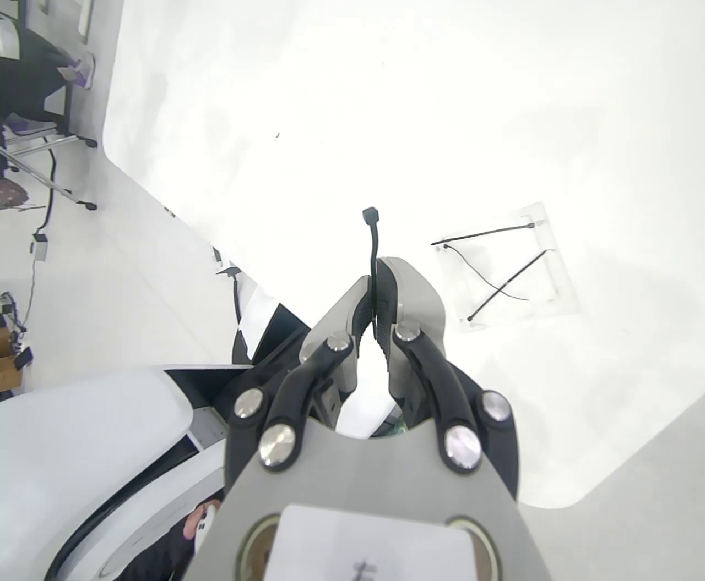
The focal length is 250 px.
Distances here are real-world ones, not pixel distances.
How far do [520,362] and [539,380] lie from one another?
23 mm

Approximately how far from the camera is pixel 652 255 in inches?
7.92

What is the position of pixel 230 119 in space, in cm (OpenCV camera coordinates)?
(-22.4, -23.9, 38.4)

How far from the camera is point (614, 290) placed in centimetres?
21.3

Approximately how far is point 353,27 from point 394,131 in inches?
5.38

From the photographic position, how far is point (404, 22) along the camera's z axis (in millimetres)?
267

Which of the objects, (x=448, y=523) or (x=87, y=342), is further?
(x=87, y=342)

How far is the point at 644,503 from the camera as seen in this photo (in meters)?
0.708

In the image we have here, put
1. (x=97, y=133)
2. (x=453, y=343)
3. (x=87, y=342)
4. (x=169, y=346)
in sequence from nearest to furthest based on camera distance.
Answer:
1. (x=453, y=343)
2. (x=169, y=346)
3. (x=97, y=133)
4. (x=87, y=342)

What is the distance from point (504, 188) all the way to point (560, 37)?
0.425 ft

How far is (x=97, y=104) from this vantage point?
183.5cm

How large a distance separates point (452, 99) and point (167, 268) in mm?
2011

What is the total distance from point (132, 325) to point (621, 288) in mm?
2632

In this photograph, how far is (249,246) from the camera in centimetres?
39.1

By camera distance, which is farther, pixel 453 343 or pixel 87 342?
pixel 87 342

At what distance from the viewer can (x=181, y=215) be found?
0.448m

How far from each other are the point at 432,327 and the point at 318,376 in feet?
0.153

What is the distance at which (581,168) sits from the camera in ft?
0.705

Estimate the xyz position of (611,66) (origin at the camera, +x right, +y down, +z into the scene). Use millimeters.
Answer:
(195, -169, 201)

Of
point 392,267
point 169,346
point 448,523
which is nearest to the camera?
point 448,523

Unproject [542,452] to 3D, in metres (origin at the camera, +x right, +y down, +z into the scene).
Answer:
(0.167, 0.179, 0.243)

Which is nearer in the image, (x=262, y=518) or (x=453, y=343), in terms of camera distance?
(x=262, y=518)

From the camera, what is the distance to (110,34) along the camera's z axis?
1701 mm
